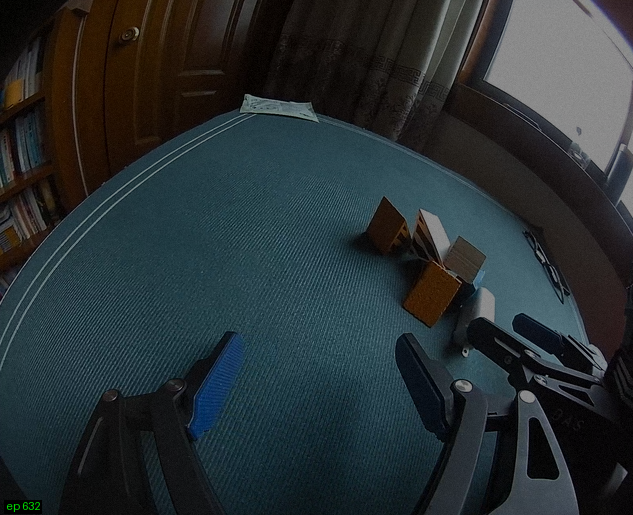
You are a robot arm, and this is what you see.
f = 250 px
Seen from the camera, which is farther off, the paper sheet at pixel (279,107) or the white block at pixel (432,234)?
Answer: the paper sheet
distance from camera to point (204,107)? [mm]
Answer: 760 mm
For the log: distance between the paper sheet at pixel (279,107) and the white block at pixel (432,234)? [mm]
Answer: 384 mm
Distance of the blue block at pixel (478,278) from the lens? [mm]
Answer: 171 mm
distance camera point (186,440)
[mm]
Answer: 45 mm
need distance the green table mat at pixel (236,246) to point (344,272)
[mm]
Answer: 79 mm
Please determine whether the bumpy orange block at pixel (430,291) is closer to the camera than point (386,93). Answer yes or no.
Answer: yes
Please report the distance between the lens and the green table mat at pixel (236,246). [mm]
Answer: 168 mm
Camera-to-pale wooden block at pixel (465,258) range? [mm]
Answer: 166 mm
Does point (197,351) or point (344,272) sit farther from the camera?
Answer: point (344,272)
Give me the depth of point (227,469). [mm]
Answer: 76 mm
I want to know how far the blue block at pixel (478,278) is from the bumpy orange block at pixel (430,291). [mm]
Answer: 53 mm
